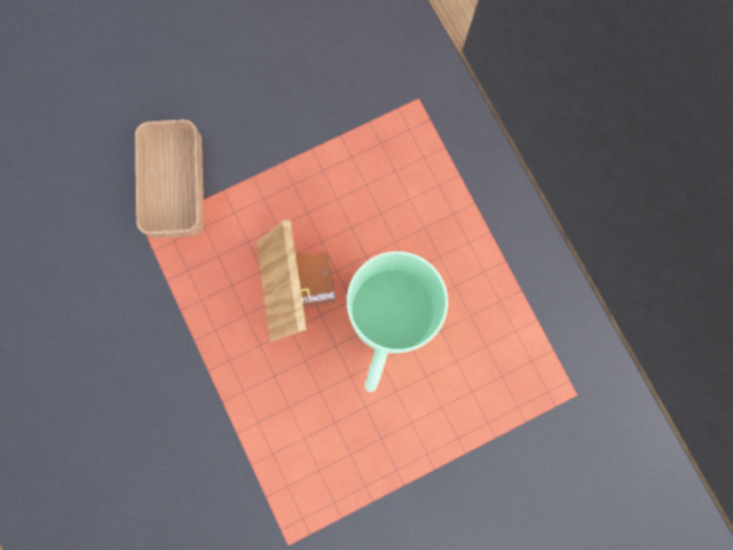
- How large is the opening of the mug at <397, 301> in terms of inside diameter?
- 0.080 m
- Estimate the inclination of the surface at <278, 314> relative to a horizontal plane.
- 64 deg
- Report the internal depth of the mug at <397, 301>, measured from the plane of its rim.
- 0.081 m
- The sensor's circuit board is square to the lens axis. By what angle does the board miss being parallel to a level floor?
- 9 deg
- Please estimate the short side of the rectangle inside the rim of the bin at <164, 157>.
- 0.055 m
